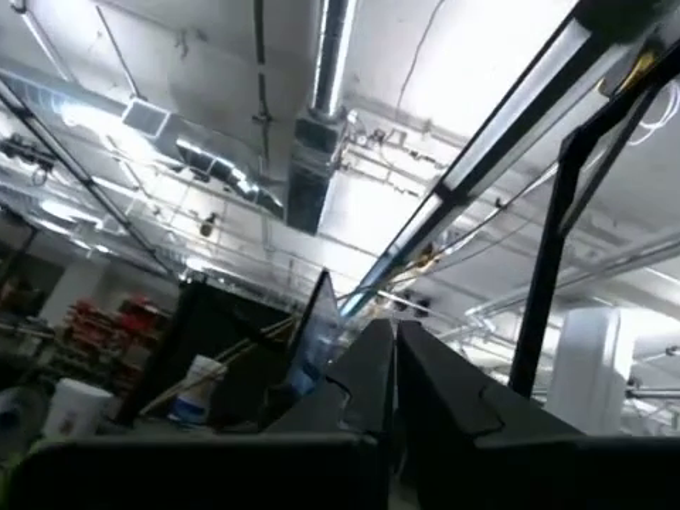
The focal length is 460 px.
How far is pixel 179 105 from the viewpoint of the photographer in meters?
3.364

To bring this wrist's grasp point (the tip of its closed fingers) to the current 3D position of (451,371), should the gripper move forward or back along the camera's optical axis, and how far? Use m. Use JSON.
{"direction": "back", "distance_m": 0.033}

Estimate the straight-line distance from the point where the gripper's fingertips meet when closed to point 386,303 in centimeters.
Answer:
489.8

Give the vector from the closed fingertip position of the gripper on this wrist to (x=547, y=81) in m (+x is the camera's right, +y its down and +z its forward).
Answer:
(0.748, -0.656, 1.548)

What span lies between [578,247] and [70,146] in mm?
4420

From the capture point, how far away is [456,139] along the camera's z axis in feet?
8.747

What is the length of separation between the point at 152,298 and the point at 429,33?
12.410ft

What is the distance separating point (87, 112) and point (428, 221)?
2.717 m

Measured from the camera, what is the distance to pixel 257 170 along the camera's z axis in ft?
12.503

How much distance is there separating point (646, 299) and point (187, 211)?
423.5 centimetres

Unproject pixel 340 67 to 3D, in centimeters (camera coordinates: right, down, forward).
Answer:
(0.4, -94.3, 231.3)

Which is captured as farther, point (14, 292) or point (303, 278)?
point (303, 278)

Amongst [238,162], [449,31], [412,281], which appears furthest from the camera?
[412,281]

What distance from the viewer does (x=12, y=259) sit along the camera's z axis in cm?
427.3

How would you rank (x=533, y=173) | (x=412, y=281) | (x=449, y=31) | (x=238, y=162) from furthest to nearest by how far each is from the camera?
(x=412, y=281) > (x=238, y=162) > (x=533, y=173) > (x=449, y=31)

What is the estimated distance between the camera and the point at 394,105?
2.602 metres

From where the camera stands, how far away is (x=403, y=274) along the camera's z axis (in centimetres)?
442.3

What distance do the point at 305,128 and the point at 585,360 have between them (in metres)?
2.667

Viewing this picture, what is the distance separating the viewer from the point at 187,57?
2860 millimetres

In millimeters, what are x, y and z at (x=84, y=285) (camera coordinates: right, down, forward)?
(-2473, 296, 4479)

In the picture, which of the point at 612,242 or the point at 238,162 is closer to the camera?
the point at 612,242

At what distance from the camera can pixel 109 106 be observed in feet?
11.535

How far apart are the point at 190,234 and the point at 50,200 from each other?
4.582ft

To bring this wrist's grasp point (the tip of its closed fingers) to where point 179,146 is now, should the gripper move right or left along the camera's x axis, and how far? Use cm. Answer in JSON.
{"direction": "left", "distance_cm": 123.2}

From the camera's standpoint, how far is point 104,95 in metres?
3.546

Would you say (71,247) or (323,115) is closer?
(323,115)

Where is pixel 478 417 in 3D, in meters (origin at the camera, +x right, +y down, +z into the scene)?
(0.019, 0.022, 0.061)
